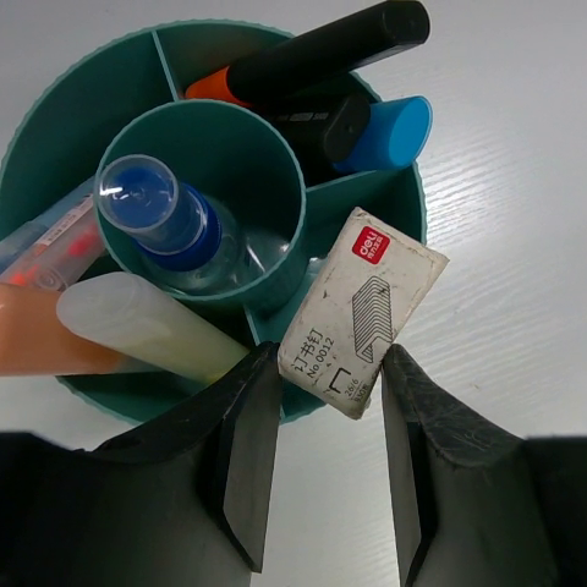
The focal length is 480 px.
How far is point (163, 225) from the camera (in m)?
0.103
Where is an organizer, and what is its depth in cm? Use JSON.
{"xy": [118, 103], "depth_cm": 18.3}
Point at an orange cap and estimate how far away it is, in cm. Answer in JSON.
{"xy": [209, 88], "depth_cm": 17.7}
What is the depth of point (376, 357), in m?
0.132
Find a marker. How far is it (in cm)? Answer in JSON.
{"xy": [391, 27], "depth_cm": 12.9}
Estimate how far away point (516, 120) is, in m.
0.280
